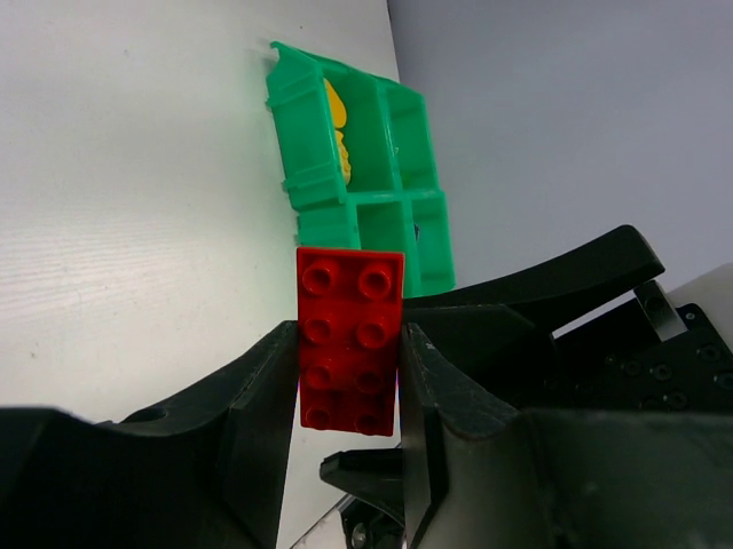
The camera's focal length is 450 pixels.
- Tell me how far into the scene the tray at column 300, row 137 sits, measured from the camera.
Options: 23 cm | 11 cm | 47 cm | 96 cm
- 47 cm
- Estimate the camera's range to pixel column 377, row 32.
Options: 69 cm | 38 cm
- 69 cm
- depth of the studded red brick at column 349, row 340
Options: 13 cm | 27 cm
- 13 cm
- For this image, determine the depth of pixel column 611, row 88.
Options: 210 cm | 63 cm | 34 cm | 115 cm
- 63 cm
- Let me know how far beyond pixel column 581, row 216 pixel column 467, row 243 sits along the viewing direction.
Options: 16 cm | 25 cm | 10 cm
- 10 cm
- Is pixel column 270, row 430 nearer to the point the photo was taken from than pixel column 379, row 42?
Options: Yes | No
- Yes
